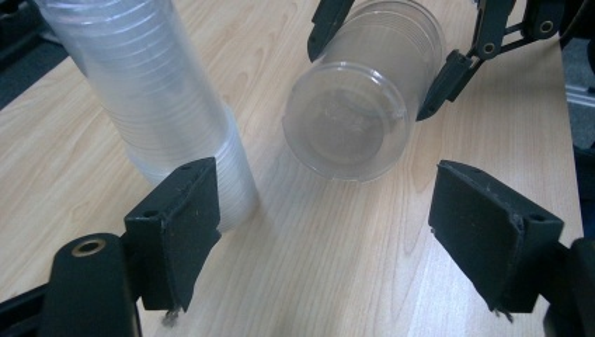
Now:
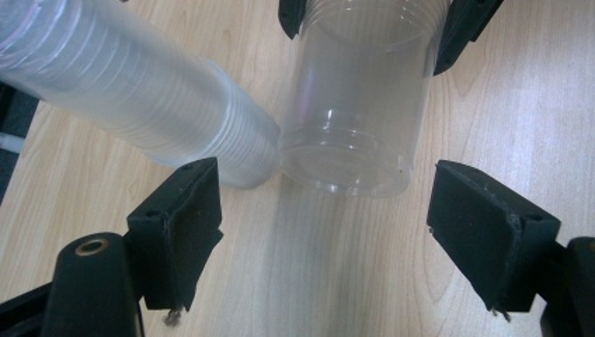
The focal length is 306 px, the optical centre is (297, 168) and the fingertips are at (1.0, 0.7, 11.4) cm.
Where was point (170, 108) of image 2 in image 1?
[178, 119]
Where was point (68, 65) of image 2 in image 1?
[120, 43]
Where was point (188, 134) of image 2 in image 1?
[182, 149]
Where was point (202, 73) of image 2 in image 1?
[215, 105]
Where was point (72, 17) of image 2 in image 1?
[146, 12]
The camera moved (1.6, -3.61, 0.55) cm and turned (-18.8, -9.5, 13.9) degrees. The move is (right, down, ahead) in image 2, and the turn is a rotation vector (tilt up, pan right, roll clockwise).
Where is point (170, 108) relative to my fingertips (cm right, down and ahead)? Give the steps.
Match in image 1: (178, 119)
Lens distortion: small
Corrected for the turn = (178, 119) rotated by (18.8, 9.5, -13.9) degrees = (204, 40)
Shift in y = 40 - 108 = -68 px
Pixels from centre = 40 - 168 = -128 px
Depth = (focal length * move down - pixels from centre * move ahead) / shift = (306 * (-3.61) - (-128) * 0.55) / (-68) = (-1104.66 - (-70.4)) / (-68) = -1034.26 / (-68) = 15.2 cm
Right of the camera = (x - centre x) * depth / focal length = (170 - 297) * 15.2 / 306 = -6.3 cm
Down from the camera = (y - centre y) * depth / focal length = (108 - 168) * 15.2 / 306 = -3.0 cm
From the fingertips = (right, down, depth) - fingertips = (-6.3, -3.0, 15.2) - (1.0, 0.7, 11.4) = (-7.3, -3.7, 3.8) cm
Would the fingertips close on that exact spot? no
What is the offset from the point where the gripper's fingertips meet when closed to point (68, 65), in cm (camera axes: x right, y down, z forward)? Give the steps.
Match in image 1: (120, 43)
Lens distortion: small
Corrected for the turn = (120, 43) rotated by (18.8, 9.5, -13.9) degrees = (119, -27)
Shift in y = -27 - 65 = -92 px
Pixels from centre = -27 - 168 = -195 px
Depth = (focal length * move down - pixels from centre * move ahead) / shift = (306 * (-3.61) - (-195) * 0.55) / (-92) = (-1104.66 - (-107.25)) / (-92) = -997.41 / (-92) = 10.8 cm
Right of the camera = (x - centre x) * depth / focal length = (68 - 297) * 10.8 / 306 = -8.1 cm
Down from the camera = (y - centre y) * depth / focal length = (65 - 168) * 10.8 / 306 = -3.6 cm
From the fingertips = (right, down, depth) - fingertips = (-8.1, -3.6, 10.8) - (1.0, 0.7, 11.4) = (-9.1, -4.3, -0.6) cm
Would the fingertips close on that exact spot? no
